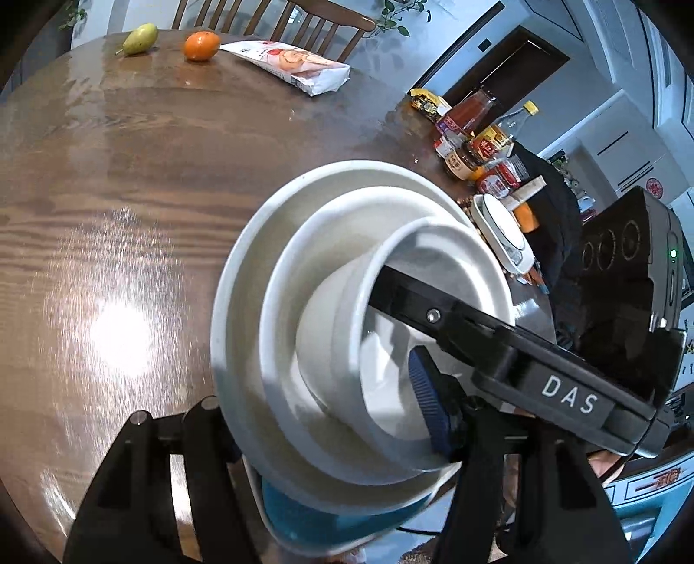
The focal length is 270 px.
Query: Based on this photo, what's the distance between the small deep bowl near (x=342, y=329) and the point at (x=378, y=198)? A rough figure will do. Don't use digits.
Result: Five centimetres
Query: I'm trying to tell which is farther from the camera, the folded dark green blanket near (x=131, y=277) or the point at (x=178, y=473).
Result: No folded dark green blanket in this image
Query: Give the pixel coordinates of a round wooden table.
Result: (x=142, y=181)
